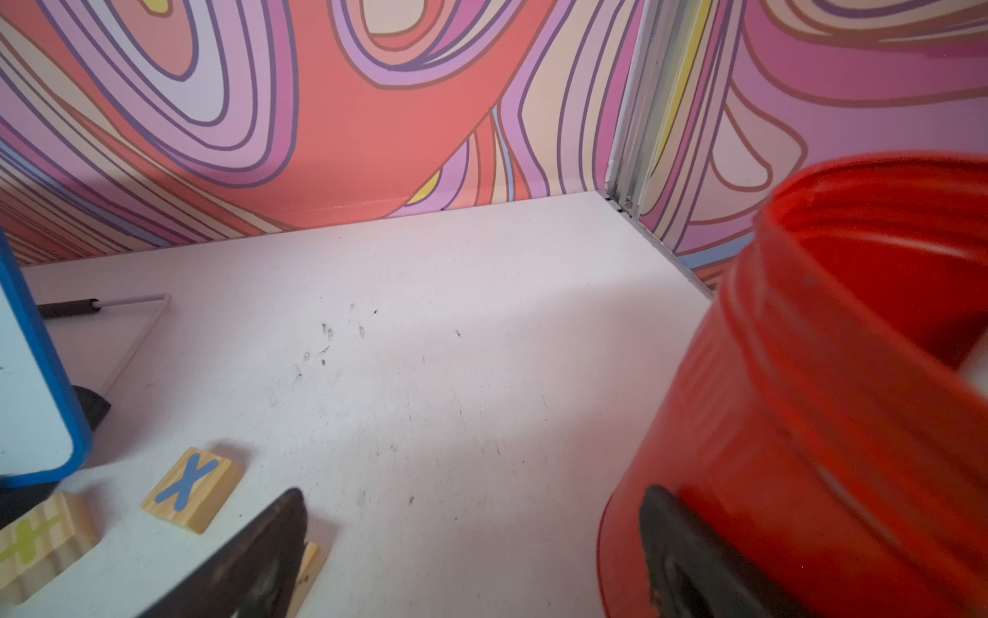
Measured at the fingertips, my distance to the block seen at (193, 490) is 17 centimetres.
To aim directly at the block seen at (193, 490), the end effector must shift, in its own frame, down.
